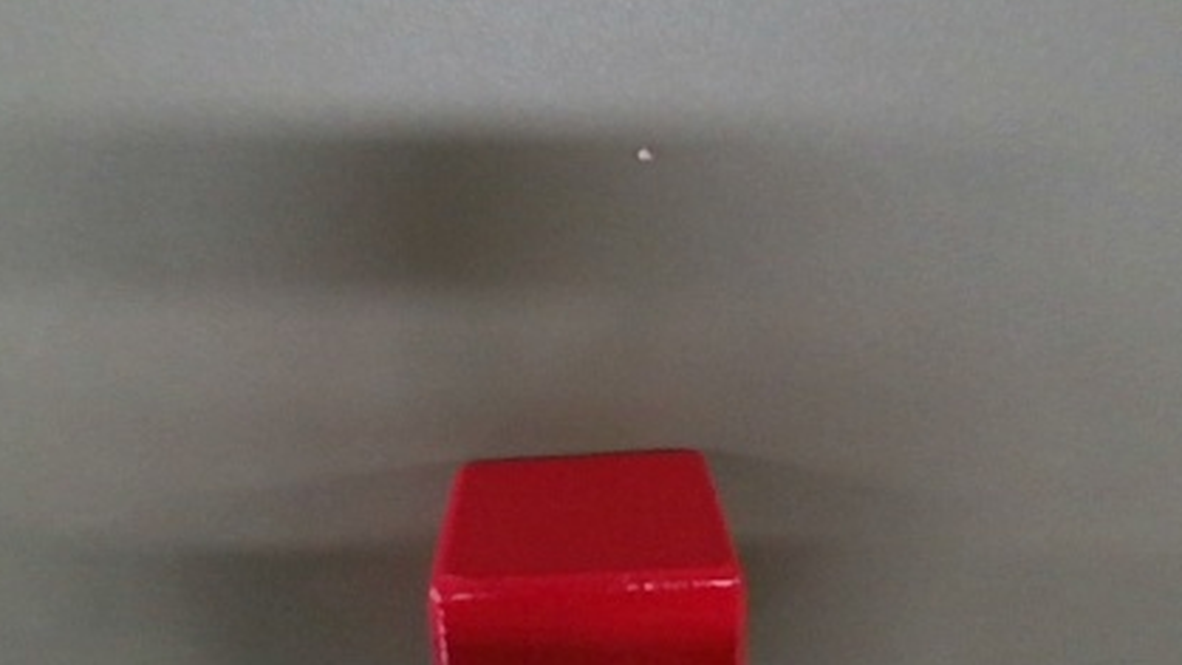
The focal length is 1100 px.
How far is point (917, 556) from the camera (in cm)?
22.3
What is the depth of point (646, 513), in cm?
19.1
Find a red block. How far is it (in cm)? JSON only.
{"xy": [589, 575], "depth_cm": 17.3}
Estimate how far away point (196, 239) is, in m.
0.20
